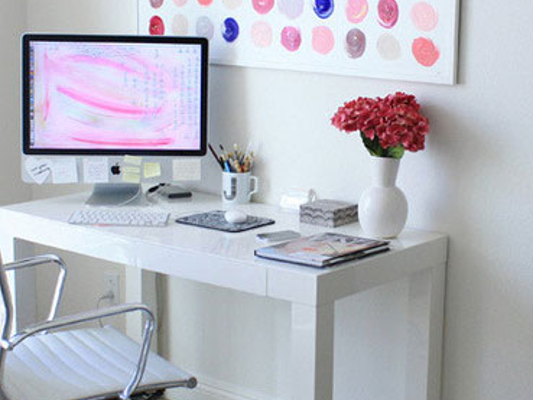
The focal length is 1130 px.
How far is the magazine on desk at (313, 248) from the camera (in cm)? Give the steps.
Edges: (260, 259), (388, 242)
True span: about 31.6 cm
Apparent span = sqrt((388 - 260)^2 + (259 - 242)^2) = 129 px
Distance from the camera = focal length * true span / apparent span = 1130 * 31.6 / 129 = 276.8 cm
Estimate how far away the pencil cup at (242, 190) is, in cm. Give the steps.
Edges: (221, 188), (258, 188)
True span: about 11.1 cm
Apparent span = 258 - 221 = 37 px
Distance from the camera = focal length * true span / apparent span = 1130 * 11.1 / 37 = 339.0 cm
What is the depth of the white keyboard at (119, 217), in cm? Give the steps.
Edges: (69, 216), (170, 217)
True span: about 28.2 cm
Apparent span = sqrt((170 - 69)^2 + (217 - 216)^2) = 101 px
Distance from the camera = focal length * true span / apparent span = 1130 * 28.2 / 101 = 315.5 cm
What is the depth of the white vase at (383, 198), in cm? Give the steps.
Edges: (386, 157), (381, 240)
True span: about 21.8 cm
Apparent span = sqrt((386 - 381)^2 + (240 - 157)^2) = 83 px
Distance from the camera = focal length * true span / apparent span = 1130 * 21.8 / 83 = 296.8 cm
